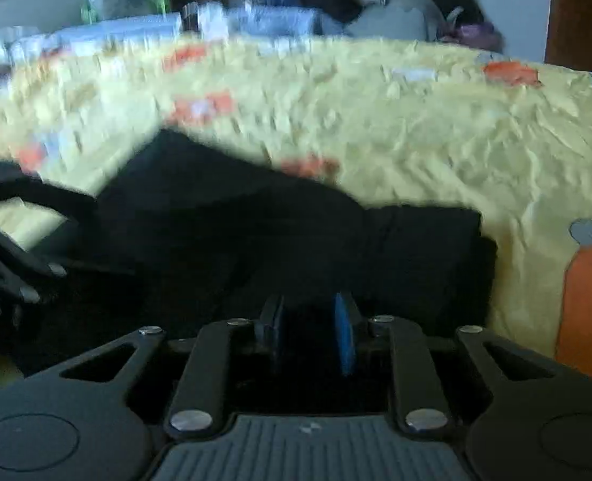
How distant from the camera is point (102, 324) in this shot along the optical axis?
170mm

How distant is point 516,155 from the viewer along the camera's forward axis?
0.982 feet

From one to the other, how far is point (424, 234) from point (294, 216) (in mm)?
61

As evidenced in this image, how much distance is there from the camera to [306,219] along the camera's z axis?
7.33 inches

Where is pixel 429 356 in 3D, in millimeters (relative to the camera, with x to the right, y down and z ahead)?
(27, 24, 77)

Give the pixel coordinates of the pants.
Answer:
(262, 226)

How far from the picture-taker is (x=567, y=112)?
0.36 m

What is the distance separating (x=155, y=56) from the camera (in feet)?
2.40

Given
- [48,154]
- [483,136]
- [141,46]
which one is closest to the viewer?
[483,136]

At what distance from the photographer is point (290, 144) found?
1.153 feet

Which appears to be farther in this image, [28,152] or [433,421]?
[28,152]

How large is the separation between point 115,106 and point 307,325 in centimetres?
49.7

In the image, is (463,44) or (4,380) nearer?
(4,380)

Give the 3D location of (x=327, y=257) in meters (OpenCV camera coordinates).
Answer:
(0.013, 0.007, 0.167)

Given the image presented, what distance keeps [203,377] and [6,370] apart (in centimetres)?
18.9

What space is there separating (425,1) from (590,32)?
1031 millimetres

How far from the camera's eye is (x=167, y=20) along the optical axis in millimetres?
1126

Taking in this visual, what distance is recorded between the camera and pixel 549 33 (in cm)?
176.6
